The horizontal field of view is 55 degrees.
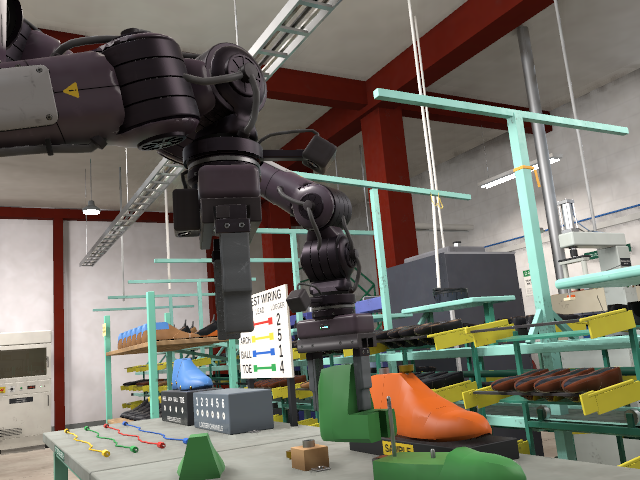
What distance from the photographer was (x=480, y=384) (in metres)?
2.761

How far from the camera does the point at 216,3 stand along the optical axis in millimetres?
5490

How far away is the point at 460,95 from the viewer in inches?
316.24

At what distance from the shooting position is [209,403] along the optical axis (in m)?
1.643

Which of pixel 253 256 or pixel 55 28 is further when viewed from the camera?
pixel 253 256

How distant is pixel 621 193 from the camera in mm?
7869

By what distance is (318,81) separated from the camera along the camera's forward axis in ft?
23.016

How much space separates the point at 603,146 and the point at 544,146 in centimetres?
249.9

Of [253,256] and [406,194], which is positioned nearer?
[406,194]

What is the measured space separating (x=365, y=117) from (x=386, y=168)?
2.596 feet

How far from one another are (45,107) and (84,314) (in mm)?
11948

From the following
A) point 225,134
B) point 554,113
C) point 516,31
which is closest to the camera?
point 225,134

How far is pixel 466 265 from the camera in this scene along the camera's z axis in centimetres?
472.7

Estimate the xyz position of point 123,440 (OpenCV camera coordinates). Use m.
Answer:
(-0.516, 0.526, 1.599)

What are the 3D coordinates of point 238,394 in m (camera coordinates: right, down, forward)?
(-0.205, 0.389, 1.533)

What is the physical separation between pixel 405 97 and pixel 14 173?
8659 mm

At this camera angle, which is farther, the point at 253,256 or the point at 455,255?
the point at 253,256

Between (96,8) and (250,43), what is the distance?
1.521m

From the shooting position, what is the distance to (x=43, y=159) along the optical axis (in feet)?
29.604

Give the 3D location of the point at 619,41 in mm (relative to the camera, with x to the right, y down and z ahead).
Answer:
(3398, -2252, 6910)

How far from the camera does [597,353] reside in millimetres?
4004

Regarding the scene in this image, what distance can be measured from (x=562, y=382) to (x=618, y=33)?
5987 millimetres

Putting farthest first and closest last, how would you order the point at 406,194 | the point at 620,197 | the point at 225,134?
the point at 620,197 → the point at 406,194 → the point at 225,134
